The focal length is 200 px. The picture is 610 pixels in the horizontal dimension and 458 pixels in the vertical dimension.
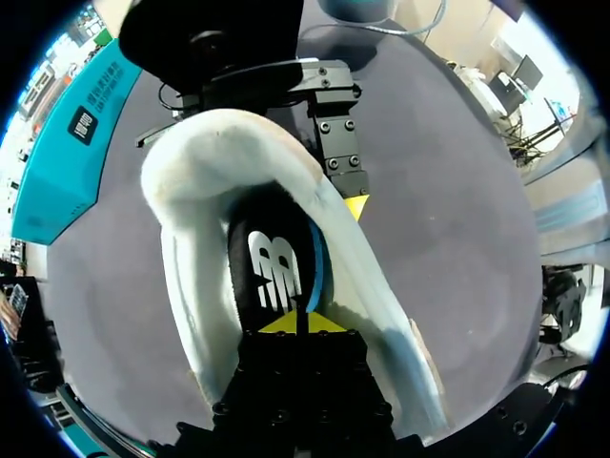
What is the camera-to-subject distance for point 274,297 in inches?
4.48

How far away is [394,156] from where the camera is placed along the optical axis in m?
0.170

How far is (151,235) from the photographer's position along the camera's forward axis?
0.159 meters

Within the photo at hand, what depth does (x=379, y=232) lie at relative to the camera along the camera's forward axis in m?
0.158

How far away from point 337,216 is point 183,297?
6.5 cm

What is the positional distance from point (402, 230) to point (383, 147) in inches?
3.24

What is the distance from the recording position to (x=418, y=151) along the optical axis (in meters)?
0.172

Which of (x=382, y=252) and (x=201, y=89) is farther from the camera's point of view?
(x=382, y=252)

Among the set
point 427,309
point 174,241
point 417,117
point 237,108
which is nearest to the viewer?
point 174,241

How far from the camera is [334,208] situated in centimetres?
6.9

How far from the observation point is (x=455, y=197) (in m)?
0.163

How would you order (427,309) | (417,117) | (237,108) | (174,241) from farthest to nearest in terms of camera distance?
1. (417,117)
2. (427,309)
3. (237,108)
4. (174,241)

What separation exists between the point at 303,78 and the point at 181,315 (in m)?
0.117

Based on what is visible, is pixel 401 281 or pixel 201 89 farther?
pixel 401 281

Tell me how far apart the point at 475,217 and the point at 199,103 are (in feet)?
0.853

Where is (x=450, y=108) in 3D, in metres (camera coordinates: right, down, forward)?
(0.210, -0.179, 0.187)

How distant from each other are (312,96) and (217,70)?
2.04 inches

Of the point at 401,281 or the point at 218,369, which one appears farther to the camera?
the point at 401,281

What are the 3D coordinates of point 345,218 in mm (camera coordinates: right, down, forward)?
(15, -5, 70)

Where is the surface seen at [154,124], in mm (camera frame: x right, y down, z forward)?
(-199, -147, 186)

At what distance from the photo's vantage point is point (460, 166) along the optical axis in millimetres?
170

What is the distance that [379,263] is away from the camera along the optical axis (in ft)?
0.503

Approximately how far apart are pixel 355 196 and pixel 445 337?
16.6 centimetres
